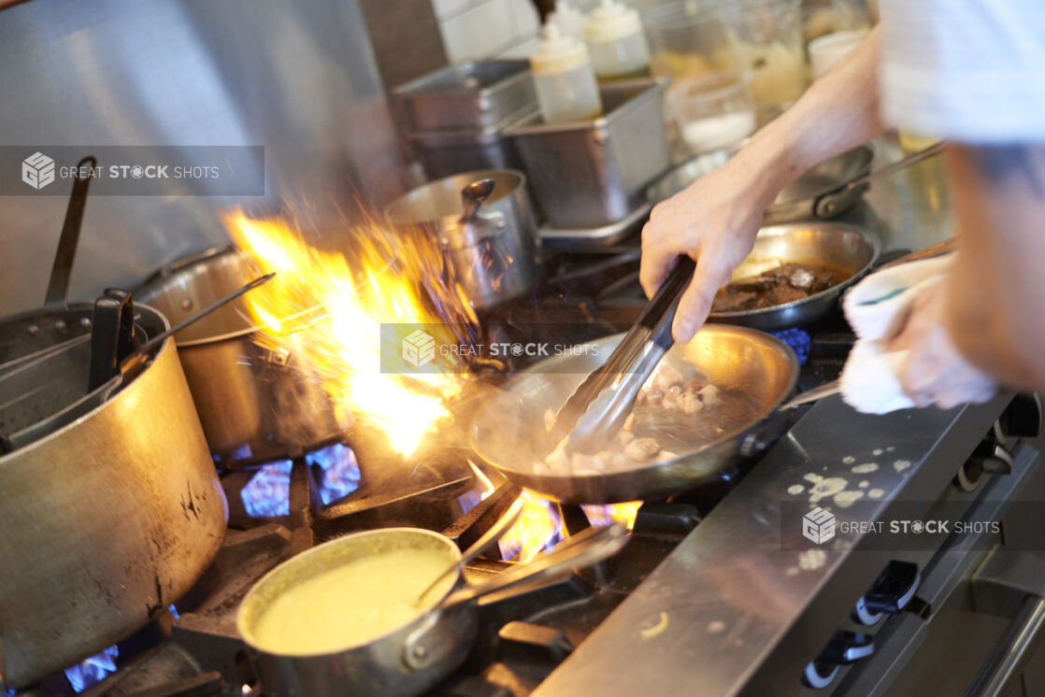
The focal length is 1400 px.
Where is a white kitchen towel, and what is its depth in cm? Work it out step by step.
Position in the image: (879, 327)
Opposite edges: (858, 411), (904, 264)
Size in pixels = √((904 - 858)² + (411 - 264)²) = 154 px
Real size ≈ 11.1 cm
Depth = focal length · real size / size in pixels = 1400 · 11.1 / 154 = 100.9 cm
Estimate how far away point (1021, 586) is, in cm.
123.4
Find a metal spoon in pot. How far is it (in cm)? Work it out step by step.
Position in the image: (479, 545)
Opposite edges: (415, 603), (522, 505)
Size in pixels = √((522 - 415)² + (603 - 505)²) = 145 px
Real size ≈ 11.2 cm
Depth = focal length · real size / size in pixels = 1400 · 11.2 / 145 = 108.1 cm
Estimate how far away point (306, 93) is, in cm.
171.8
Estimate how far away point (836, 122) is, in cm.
119.0
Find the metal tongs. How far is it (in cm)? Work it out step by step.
Position in the image: (622, 371)
Opposite edges: (569, 450), (695, 264)
Size in pixels = √((695 - 569)² + (450 - 264)²) = 225 px
Real size ≈ 18.7 cm
Depth = focal length · real size / size in pixels = 1400 · 18.7 / 225 = 116.4 cm
